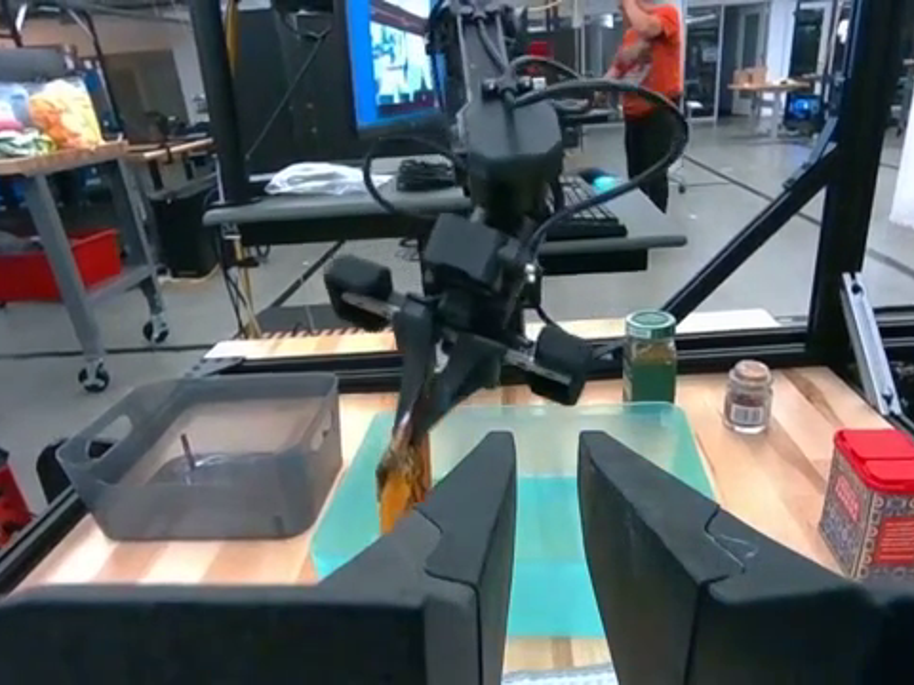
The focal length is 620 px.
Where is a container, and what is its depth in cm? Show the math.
Location: (648, 362)
Endpoints: (623, 355), (675, 355)
Span in pixels = 675 - 623 = 52 px
True span ≈ 4.6 cm
Depth = focal length × true span / span in pixels = 620 × 4.6 / 52 = 54.8 cm
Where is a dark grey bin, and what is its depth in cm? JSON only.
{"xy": [238, 491], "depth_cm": 46.7}
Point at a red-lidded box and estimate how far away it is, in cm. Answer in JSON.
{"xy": [886, 491], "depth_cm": 37.1}
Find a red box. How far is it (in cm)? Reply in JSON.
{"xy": [0, 276], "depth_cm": 268.4}
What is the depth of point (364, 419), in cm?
64.6
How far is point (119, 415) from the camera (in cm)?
54.0
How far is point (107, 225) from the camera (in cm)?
305.4
